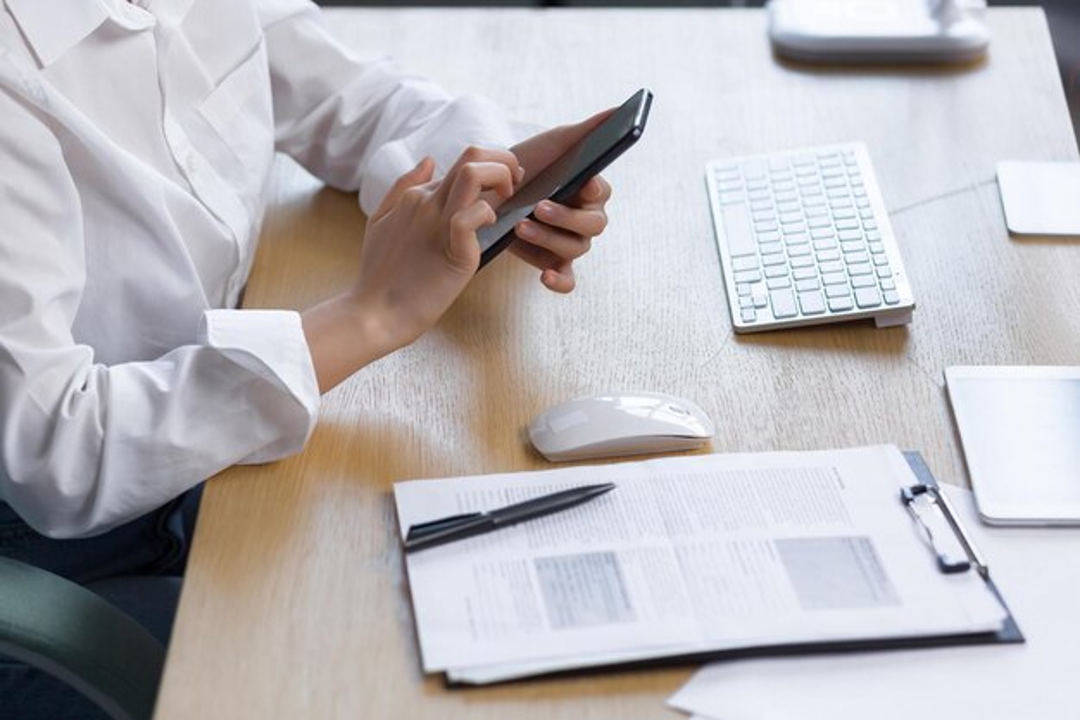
Measured point to point, the white computer mouse at x=620, y=427 and the smartphone at x=568, y=173 are 0.19 m apart.
Lengthwise, the clipboard comes in at around 0.32 m.
At its longest, the white computer mouse measures roughly 0.11 m.
The longest visible dimension of the smartphone is 0.14 m.
